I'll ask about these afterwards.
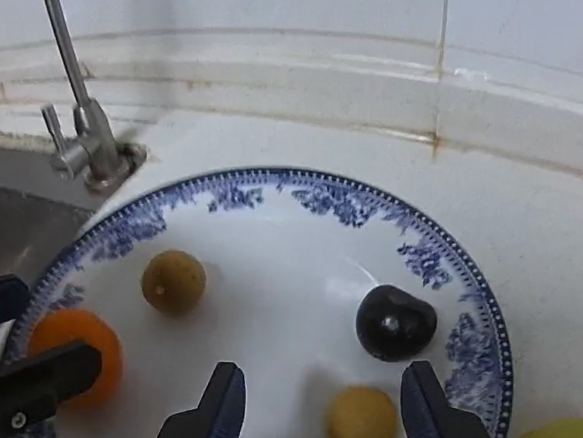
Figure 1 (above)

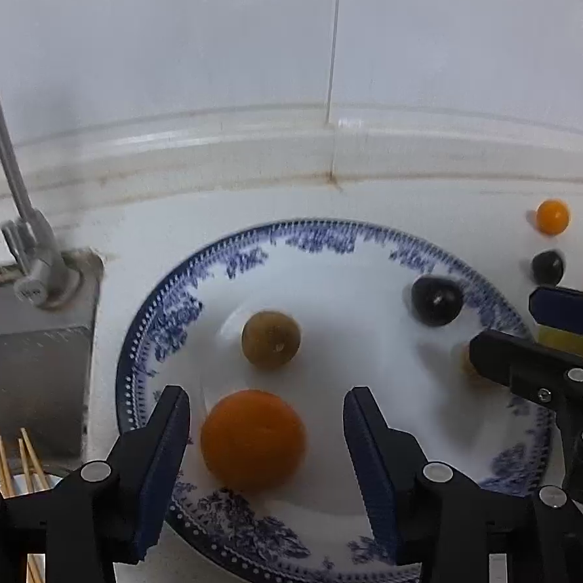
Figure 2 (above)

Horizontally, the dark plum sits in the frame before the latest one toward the right.
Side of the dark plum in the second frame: right.
